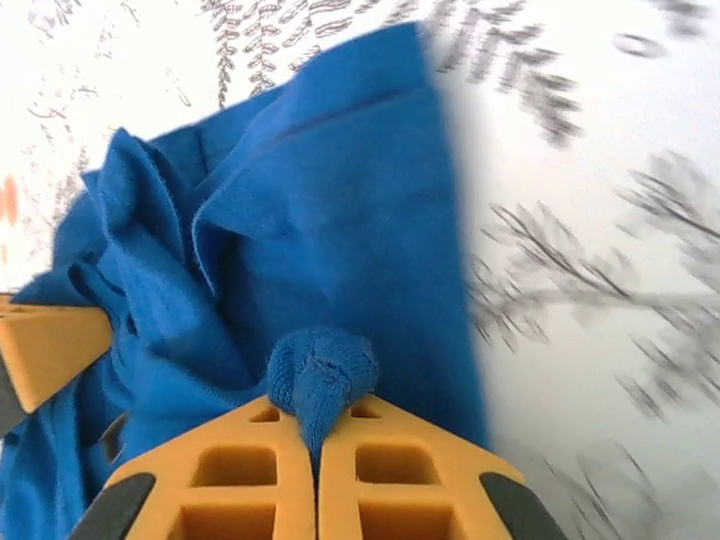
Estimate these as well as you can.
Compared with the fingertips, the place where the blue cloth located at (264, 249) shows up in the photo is higher.
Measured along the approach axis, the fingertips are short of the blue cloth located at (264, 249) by 4 centimeters.
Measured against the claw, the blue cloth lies left.
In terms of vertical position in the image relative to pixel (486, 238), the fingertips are further down.
